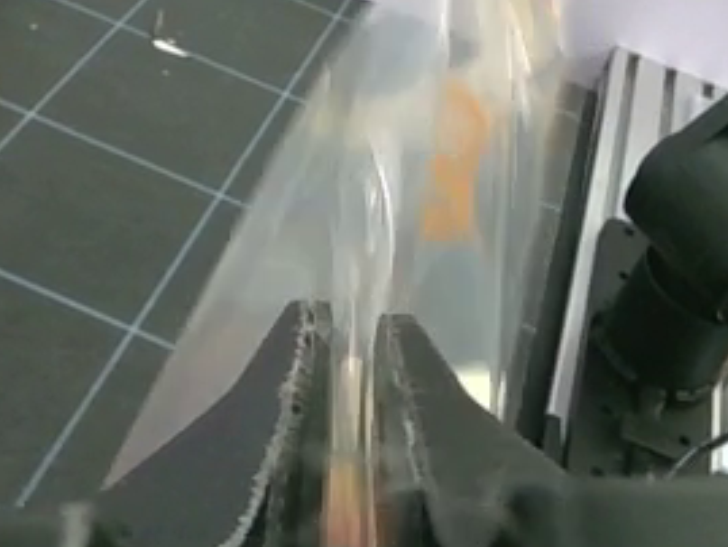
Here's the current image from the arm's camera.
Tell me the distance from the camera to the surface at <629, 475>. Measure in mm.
487 mm.
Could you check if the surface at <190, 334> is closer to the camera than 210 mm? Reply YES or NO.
NO.
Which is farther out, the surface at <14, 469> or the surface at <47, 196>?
The surface at <47, 196>.
